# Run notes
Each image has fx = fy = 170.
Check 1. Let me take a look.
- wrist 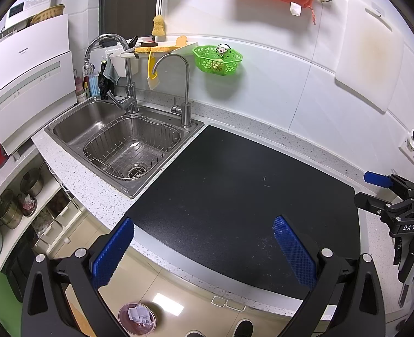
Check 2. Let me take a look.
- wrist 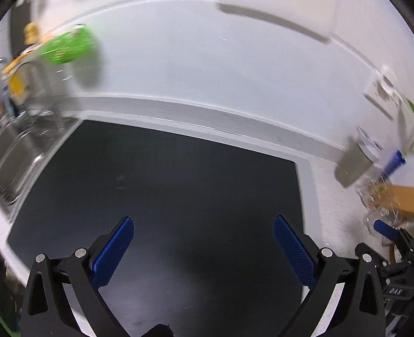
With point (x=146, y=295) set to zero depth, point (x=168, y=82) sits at 7.2 inches.
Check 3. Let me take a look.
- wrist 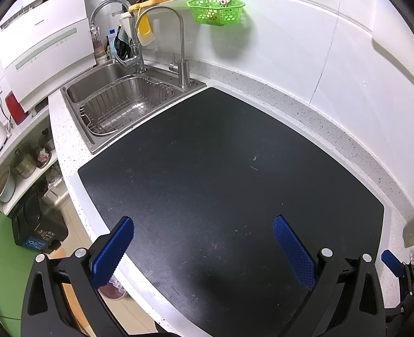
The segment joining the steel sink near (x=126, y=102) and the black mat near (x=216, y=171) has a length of 22.2 inches.
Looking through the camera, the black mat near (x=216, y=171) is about 12.1 inches away.
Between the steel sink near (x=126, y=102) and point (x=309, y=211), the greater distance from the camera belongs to the steel sink near (x=126, y=102).
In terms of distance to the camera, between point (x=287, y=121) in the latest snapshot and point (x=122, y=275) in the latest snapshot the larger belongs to point (x=287, y=121) in the latest snapshot.
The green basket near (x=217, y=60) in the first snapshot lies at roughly 16.5 inches from the camera.
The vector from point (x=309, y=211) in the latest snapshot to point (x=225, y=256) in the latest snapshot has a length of 6.9 inches.
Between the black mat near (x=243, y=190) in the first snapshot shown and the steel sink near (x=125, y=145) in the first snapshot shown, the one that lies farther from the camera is the steel sink.
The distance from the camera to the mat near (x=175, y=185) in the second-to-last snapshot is 12.6 inches.
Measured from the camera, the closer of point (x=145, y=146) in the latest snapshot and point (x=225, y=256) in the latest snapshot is point (x=225, y=256) in the latest snapshot.
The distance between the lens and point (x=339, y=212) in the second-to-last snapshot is 12.6 inches.
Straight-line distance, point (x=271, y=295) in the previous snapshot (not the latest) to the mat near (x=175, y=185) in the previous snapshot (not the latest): 10.8 inches.
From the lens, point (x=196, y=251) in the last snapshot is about 8.9 inches away.
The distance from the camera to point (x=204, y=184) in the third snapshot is 11.5 inches.
